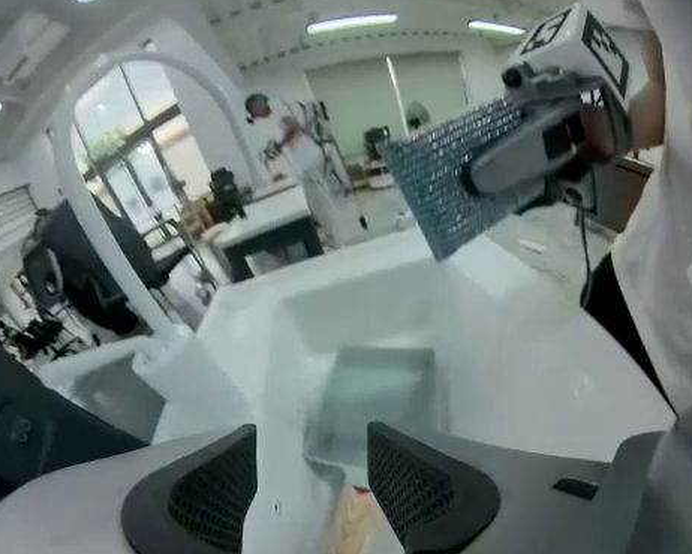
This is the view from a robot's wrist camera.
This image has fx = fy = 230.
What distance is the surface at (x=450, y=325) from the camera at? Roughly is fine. About 358 mm
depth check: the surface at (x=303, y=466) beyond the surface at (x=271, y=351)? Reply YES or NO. NO
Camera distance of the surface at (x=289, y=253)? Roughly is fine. About 974 mm
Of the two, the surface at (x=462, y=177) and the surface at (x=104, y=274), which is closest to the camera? The surface at (x=462, y=177)
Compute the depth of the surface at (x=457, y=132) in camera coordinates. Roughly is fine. About 134 mm
